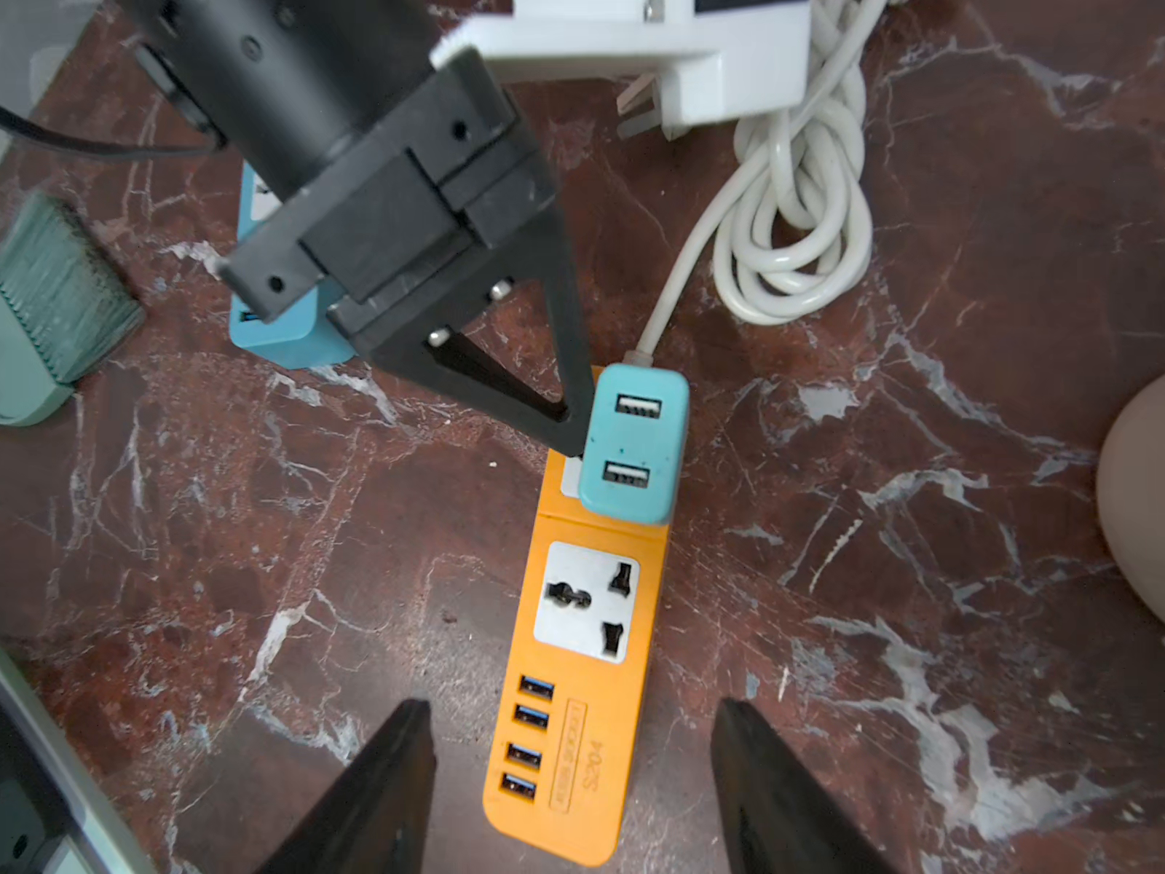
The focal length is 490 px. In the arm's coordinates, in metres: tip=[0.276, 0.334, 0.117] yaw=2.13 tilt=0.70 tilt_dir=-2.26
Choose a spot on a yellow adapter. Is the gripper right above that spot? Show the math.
Yellow adapter: at (580, 647)
Going straight down, the gripper lands at: (631, 644)
Gap right in the image ≈ -0.018 m
Gap up in the image ≈ -0.003 m
Image right, in the arm's axes = (cos(yaw), sin(yaw)) = (cos(2.13), sin(2.13)) = (-0.531, 0.848)
Image up, in the arm's axes = (-sin(yaw), cos(yaw)) = (-0.848, -0.531)
Move = gap right × image right + gap up × image up = -0.018 × (-0.531, 0.848) + (-0.003) × (-0.848, -0.531) = (0.012, -0.014) m
Target = tip + move = (0.276, 0.334) + (0.012, -0.014) = (0.288, 0.320) m
Distance to move = √(0.012² + (-0.014)²) = 0.018 m
Lined up (within 0.02 m)? 0.018 < 0.02, so yes
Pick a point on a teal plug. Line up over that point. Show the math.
Teal plug: at (633, 453)
Going straight down, the gripper lands at: (631, 644)
Gap right in the image ≈ 0.008 m
Gap up in the image ≈ 0.054 m
Image right, in the arm's axes = (cos(yaw), sin(yaw)) = (cos(2.13), sin(2.13)) = (-0.531, 0.848)
Image up, in the arm's axes = (-sin(yaw), cos(yaw)) = (-0.848, -0.531)
Move = gap right × image right + gap up × image up = 0.008 × (-0.531, 0.848) + 0.054 × (-0.848, -0.531) = (-0.050, -0.022) m
Target = tip + move = (0.276, 0.334) + (-0.050, -0.022) = (0.226, 0.312) m
Distance to move = √((-0.050)² + (-0.022)²) = 0.055 m
Lined up before the move (within 0.02 m)? 0.055 ≥ 0.02, so no
